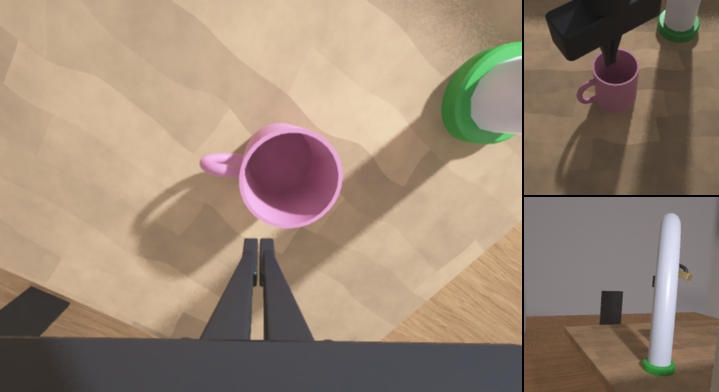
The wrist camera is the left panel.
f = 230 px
Prompt: How far does point (514, 262) lie from the point of view of this shot?
Response: Somewhere near 1.409m.

Prompt: is the camera less than 0.62m away from the mug near (283, 175)
(Y/N)
Response: Y

Prompt: Estimate depth: point (155, 184).
Response: Around 0.256m.

Prompt: Is point (201, 20) further away from the camera than point (137, 252)? (Y/N)
Response: N

Prompt: which is nearer, point (434, 330) or point (171, 211)
Response: Point (171, 211) is nearer the lens.

Prompt: So how far away from us is point (440, 74) in this picture?
Response: Roughly 0.226m.

Prompt: I'm wondering how far the mug near (283, 175) is from point (440, 74).
Response: ~0.183m

